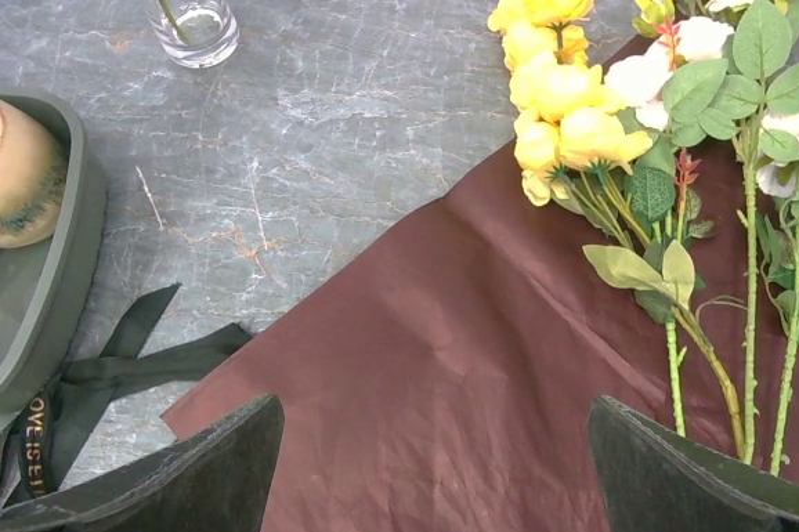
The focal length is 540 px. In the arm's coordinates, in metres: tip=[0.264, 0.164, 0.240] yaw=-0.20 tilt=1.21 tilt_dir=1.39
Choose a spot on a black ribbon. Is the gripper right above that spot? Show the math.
Black ribbon: at (50, 431)
Where the gripper would land: (452, 476)
Gap right in the picture ~ -0.281 m
Gap up in the picture ~ 0.033 m
Picture right, in the arm's axes = (cos(yaw), sin(yaw)) = (cos(-0.20), sin(-0.20)) = (0.980, -0.199)
Picture up, in the arm's axes = (-sin(yaw), cos(yaw)) = (0.199, 0.980)
Move = gap right * picture right + gap up * picture up = -0.281 * (0.980, -0.199) + 0.033 * (0.199, 0.980) = (-0.269, 0.088) m
New position = tip + move = (0.264, 0.164) + (-0.269, 0.088) = (-0.005, 0.252) m
Length of the move = sqrt((-0.269)**2 + 0.088**2) = 0.283 m
Lined up (within 0.02 m)? 0.283 >= 0.02, so no
